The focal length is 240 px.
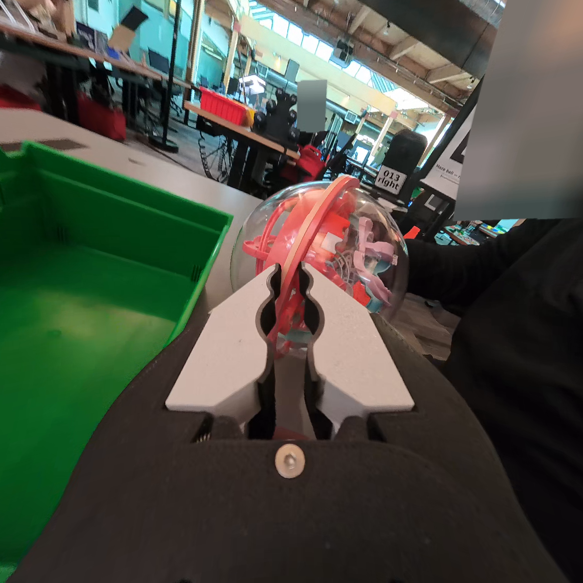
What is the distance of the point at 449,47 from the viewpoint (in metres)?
3.263

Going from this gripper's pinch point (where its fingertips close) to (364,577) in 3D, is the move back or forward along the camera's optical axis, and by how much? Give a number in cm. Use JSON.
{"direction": "back", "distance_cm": 11.5}

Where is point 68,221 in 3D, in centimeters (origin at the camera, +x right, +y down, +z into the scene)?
(-25.7, -8.1, 28.3)

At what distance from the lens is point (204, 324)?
0.090m

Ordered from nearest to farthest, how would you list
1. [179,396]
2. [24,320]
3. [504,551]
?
[504,551] → [179,396] → [24,320]

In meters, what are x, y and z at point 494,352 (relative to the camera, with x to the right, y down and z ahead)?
(0.239, 0.072, 0.288)

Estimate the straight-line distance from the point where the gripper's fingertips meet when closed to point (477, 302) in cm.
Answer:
36.0

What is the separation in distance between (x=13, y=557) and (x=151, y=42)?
24.940 ft

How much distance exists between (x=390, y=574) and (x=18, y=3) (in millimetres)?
3119

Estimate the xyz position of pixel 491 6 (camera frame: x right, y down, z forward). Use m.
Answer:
(2.167, -3.091, 2.650)

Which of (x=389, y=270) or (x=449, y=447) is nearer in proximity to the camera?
(x=449, y=447)

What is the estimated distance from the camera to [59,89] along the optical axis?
88.61 inches

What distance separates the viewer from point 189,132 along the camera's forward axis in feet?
15.667

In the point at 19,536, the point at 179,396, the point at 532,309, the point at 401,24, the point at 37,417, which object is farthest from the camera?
the point at 401,24

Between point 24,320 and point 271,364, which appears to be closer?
point 271,364

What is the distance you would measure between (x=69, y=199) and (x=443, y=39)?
4.887 meters

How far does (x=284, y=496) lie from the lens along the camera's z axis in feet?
0.145

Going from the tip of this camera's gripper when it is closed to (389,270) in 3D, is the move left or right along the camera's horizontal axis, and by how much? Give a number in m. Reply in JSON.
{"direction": "right", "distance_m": 0.070}

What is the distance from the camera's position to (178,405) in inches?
2.49

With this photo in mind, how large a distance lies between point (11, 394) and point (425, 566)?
0.814 feet

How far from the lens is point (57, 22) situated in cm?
224.7

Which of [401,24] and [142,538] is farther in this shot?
[401,24]

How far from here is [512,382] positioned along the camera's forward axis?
25.5cm

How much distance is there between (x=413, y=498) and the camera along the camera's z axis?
0.044m

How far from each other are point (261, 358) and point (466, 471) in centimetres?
5.5

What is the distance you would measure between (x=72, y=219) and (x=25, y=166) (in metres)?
0.058

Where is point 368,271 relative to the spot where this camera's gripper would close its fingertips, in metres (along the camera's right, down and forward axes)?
(0.052, 0.002, 0.014)
